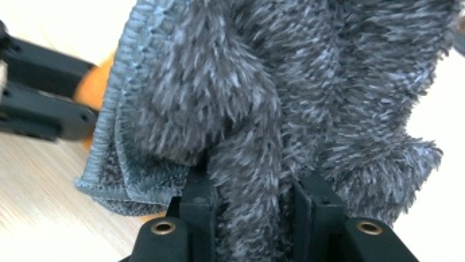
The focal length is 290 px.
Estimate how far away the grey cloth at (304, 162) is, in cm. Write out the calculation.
True size: about 10.7 cm
Edge pixels: (88, 162), (440, 162)
Size in the image = 440 - 88 = 352 px
Distance = focal length * true size / size in the image = 290 * 10.7 / 352 = 8.8 cm
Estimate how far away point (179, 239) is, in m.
0.066
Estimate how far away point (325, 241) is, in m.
0.074
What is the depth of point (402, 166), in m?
0.089
